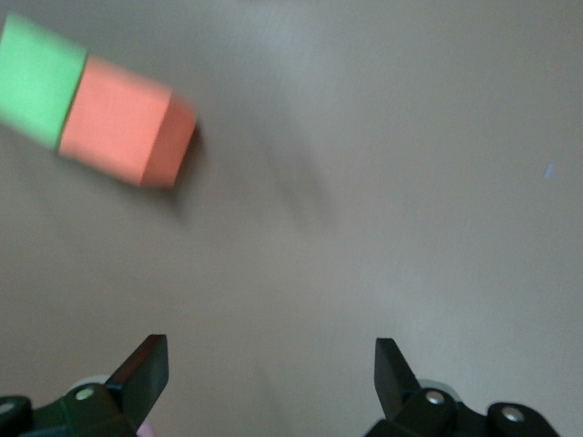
Align with the green cube at (41, 64): left or right?
[A] right [B] left

B

At what distance from the camera does the orange block at (128, 127) appear?
[A] 37.4 centimeters [B] 60.4 centimeters [C] 23.2 centimeters [D] 97.3 centimeters

C

Tell me which way, left or right, the TCP should go for the orange block at (128, 127).
[A] right [B] left

B

